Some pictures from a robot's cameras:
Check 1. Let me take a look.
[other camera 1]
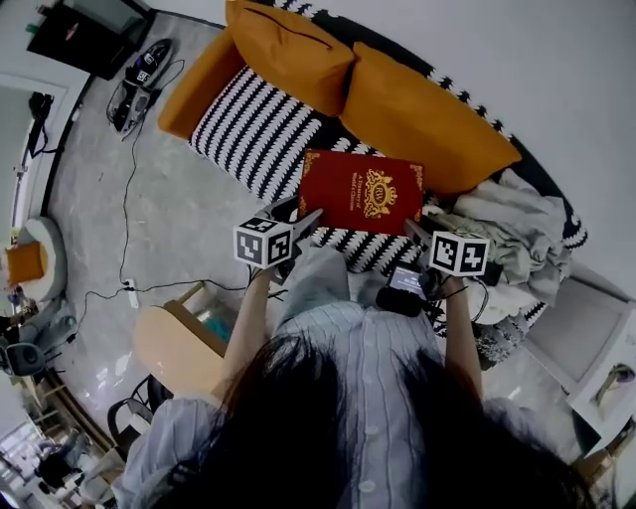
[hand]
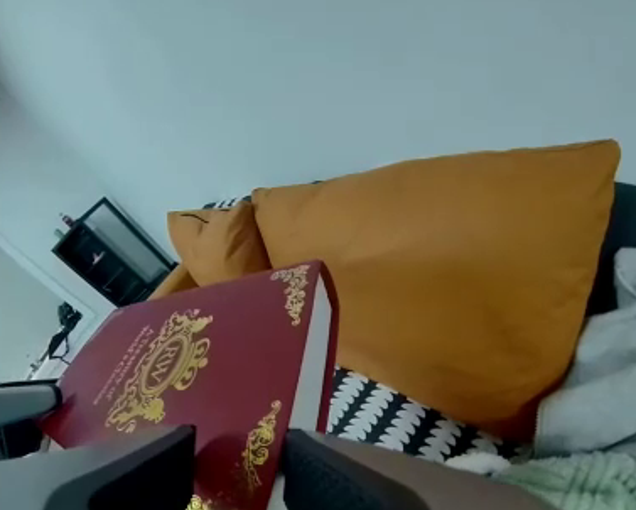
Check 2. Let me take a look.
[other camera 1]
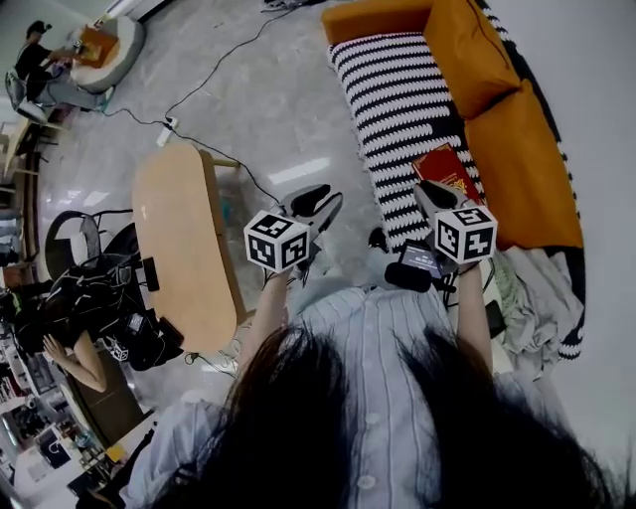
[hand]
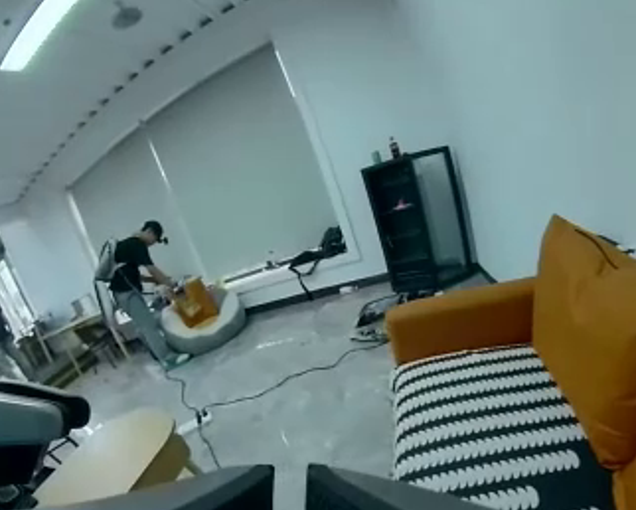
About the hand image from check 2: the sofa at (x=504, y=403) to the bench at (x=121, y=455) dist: 109 centimetres
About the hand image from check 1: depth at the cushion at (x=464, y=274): 27 centimetres
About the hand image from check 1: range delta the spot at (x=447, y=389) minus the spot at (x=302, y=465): 26 centimetres
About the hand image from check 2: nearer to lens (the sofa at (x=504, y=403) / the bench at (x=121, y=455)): the sofa
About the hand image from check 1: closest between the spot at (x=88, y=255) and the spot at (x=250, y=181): the spot at (x=250, y=181)
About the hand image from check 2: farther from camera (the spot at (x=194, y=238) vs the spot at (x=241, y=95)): the spot at (x=194, y=238)
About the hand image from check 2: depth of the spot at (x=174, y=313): 280 centimetres
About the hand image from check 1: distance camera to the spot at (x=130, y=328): 15 centimetres
